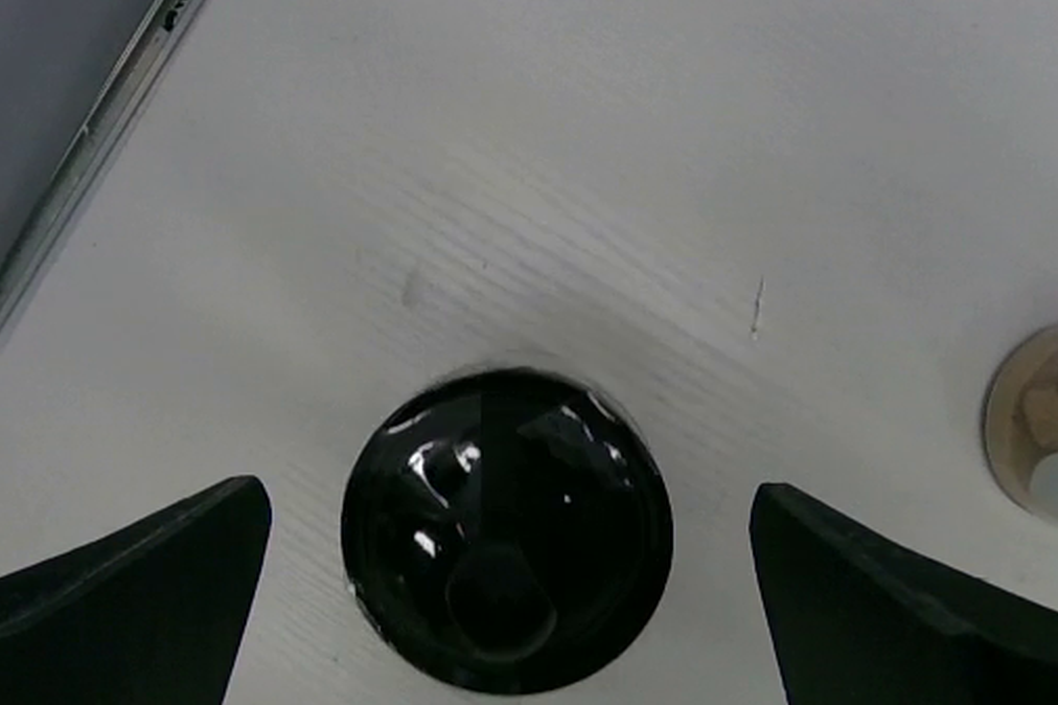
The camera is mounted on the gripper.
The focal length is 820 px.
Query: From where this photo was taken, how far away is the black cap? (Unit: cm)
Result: about 14.0 centimeters
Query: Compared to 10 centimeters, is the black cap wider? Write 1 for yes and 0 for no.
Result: 0
